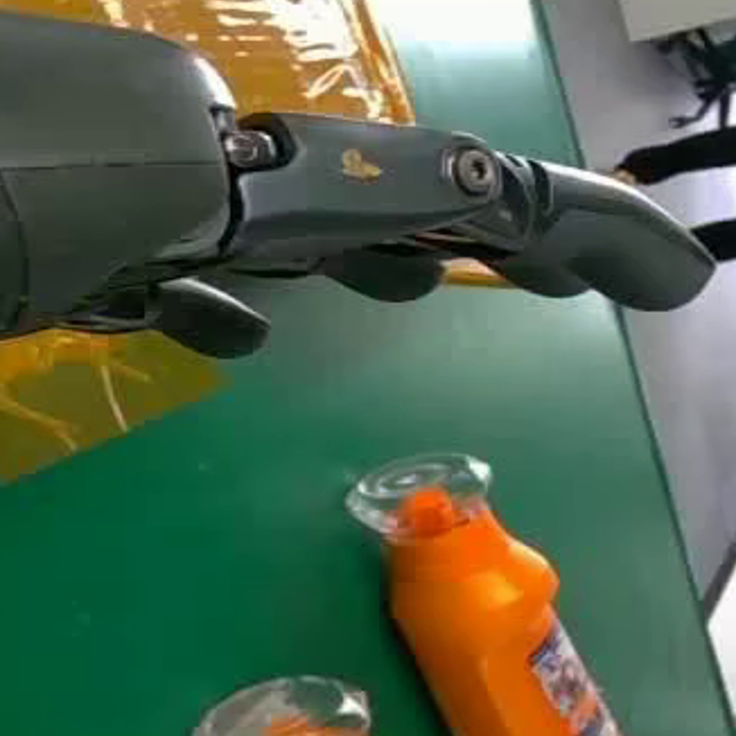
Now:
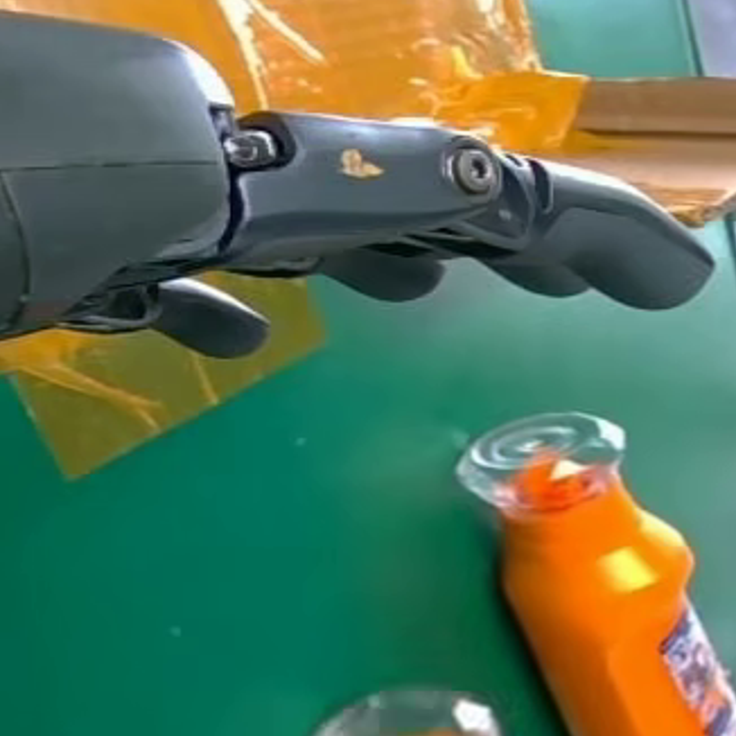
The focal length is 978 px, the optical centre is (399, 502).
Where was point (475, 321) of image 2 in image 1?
[371, 377]
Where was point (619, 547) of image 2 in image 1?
[489, 567]
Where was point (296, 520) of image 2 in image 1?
[197, 535]
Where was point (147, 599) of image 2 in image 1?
[61, 591]
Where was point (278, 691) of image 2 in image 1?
[178, 681]
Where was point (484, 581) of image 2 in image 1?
[374, 604]
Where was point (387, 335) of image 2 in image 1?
[285, 385]
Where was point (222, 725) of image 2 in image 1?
[125, 705]
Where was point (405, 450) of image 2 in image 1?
[300, 482]
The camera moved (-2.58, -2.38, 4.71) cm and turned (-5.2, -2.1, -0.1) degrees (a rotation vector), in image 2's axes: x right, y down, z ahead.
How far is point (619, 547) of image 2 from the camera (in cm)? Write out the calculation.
In image 1: (489, 567)
Lens distortion: small
With the camera's turn undone = (489, 567) rotated by (5.2, 2.1, 0.1) degrees = (525, 478)
Disparity in x = 525 − 619 = -94 px
Pixels from centre = 525 − 399 = 126 px
Depth = (focal length × move right − pixels from centre × move ahead) / disparity = (978 × (-2.58) − 126 × 4.71) / (-94) = (-2523.24 − 593.46) / (-94) = -3116.7 / (-94) = 33.2 cm
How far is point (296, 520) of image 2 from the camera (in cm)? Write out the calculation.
In image 1: (197, 535)
Lens distortion: small
With the camera's turn undone = (197, 535) rotated by (5.2, 2.1, 0.1) degrees = (234, 446)
Disparity in y = 446 − 520 = -74 px
Pixels from centre = 446 − 502 = -56 px
Depth = (focal length × move down − pixels from centre × move ahead) / disparity = (978 × (-2.38) − (-56) × 4.71) / (-74) = (-2327.64 − (-263.76)) / (-74) = -2063.88 / (-74) = 27.9 cm
